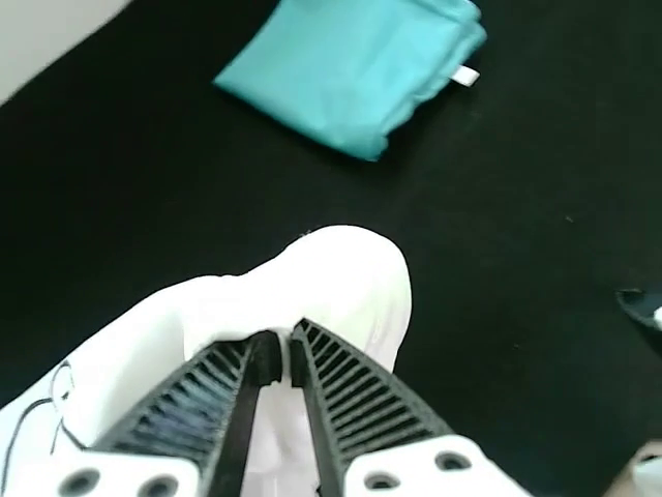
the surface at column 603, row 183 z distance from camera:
341 millimeters.
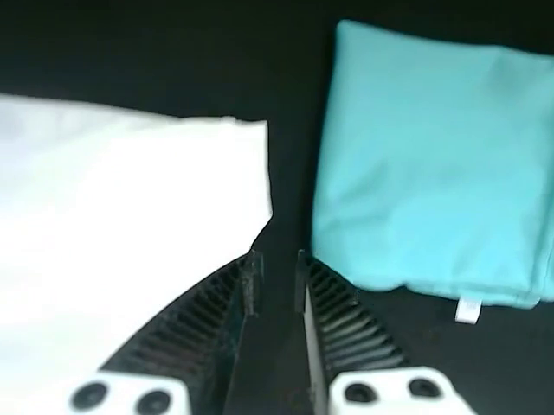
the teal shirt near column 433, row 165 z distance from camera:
241 millimeters.
